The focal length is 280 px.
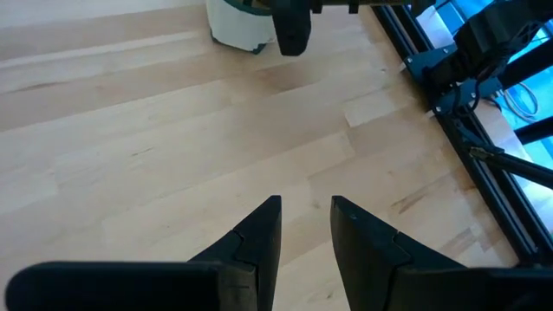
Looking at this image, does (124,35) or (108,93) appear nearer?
(108,93)

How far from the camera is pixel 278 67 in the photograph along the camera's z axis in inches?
18.33

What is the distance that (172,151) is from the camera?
14.72 inches

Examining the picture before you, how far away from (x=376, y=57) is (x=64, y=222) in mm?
553

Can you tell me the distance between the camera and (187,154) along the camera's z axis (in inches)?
14.89

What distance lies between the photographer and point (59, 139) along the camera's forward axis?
1.114ft

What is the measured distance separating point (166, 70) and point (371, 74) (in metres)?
0.355

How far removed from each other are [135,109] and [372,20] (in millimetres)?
479

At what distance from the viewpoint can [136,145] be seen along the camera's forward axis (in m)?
0.363

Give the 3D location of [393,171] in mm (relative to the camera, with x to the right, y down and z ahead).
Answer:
(196, 26, 465)

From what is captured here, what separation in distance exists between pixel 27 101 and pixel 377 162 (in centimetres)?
49.2

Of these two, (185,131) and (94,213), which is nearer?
(94,213)

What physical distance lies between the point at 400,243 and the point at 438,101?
534 millimetres

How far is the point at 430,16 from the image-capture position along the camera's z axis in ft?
2.039

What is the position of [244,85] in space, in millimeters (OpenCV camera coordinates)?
(-49, -109, 437)

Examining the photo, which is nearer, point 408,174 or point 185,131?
point 185,131

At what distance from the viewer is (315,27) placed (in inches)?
20.36

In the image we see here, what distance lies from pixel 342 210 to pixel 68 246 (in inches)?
13.55

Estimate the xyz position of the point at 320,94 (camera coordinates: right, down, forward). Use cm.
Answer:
(7.3, -10.2, 47.1)

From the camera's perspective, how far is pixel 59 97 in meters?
0.355

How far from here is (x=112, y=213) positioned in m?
0.331

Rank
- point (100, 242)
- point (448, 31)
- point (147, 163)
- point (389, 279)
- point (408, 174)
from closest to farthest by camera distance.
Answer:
point (389, 279) < point (100, 242) < point (147, 163) < point (408, 174) < point (448, 31)

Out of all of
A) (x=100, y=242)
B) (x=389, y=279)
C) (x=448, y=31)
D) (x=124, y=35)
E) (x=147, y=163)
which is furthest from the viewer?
(x=448, y=31)
